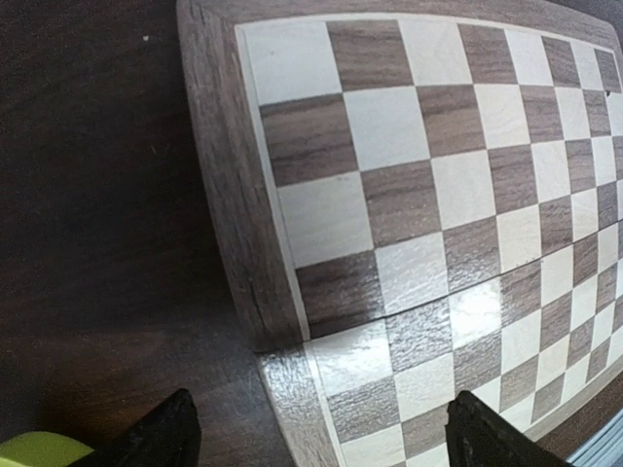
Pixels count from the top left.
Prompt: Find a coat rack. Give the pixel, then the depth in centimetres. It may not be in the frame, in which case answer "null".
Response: null

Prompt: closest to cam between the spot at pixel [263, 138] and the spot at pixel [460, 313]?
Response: spot at pixel [263, 138]

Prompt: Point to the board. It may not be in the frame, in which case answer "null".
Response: [467, 302]

